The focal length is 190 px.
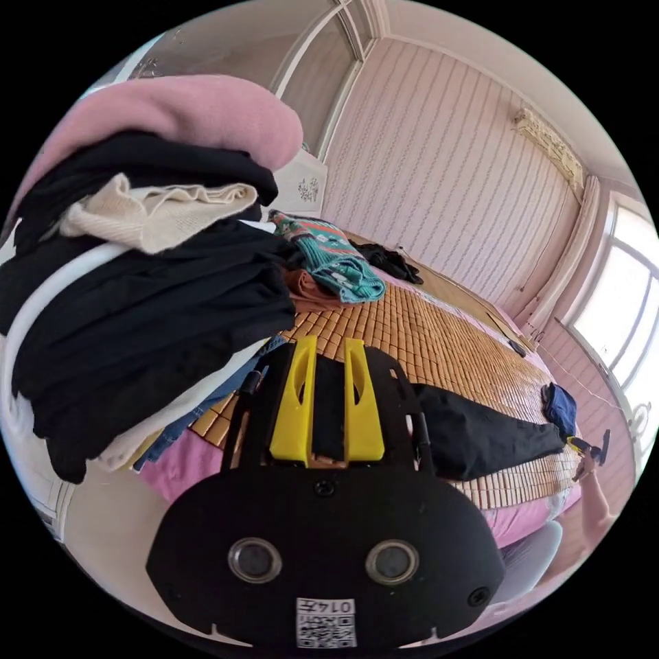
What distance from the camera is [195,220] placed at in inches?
5.08

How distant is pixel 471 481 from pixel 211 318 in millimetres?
541

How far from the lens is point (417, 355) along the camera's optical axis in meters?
0.56

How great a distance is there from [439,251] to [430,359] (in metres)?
1.93

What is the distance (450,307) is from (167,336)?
134.4 centimetres

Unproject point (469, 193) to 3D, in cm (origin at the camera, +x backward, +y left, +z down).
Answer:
(-140.2, -147.6, -151.7)

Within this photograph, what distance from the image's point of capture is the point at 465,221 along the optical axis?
1601 mm

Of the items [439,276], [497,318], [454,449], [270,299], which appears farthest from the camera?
[439,276]

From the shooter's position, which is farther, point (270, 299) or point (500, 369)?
point (500, 369)

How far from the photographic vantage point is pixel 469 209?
4.950 feet

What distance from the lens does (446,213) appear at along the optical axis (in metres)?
1.63

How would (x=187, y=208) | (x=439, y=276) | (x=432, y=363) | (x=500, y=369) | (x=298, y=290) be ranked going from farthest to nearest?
1. (x=439, y=276)
2. (x=500, y=369)
3. (x=432, y=363)
4. (x=298, y=290)
5. (x=187, y=208)

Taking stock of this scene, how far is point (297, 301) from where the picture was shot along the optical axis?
50.2 cm

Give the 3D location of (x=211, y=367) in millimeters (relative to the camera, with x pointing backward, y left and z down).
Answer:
(-179, 126, 33)

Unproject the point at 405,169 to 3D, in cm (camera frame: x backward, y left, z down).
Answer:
(-145.9, -76.0, -171.5)

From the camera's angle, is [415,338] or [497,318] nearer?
[415,338]

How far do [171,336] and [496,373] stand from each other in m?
1.05

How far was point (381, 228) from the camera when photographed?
6.359ft

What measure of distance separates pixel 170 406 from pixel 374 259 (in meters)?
1.22

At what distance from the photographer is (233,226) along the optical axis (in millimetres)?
155

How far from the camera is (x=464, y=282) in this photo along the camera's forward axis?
2.00 meters

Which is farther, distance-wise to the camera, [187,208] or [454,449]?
[454,449]

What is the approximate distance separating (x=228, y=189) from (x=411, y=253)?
226.7 centimetres
